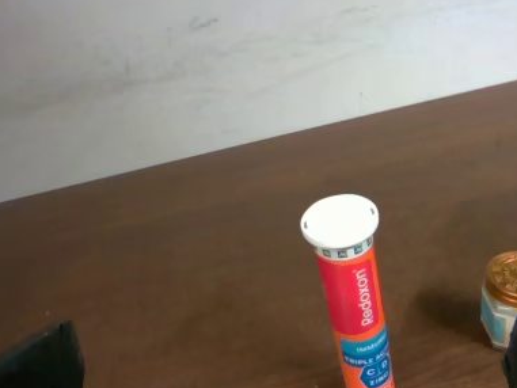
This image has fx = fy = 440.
How broad is the white cap? Tell me briefly. Answer: I'd say 3.2 centimeters.
How far is the white cap from where the picture was taken? Tell me briefly. Answer: 18.2 centimeters or so.
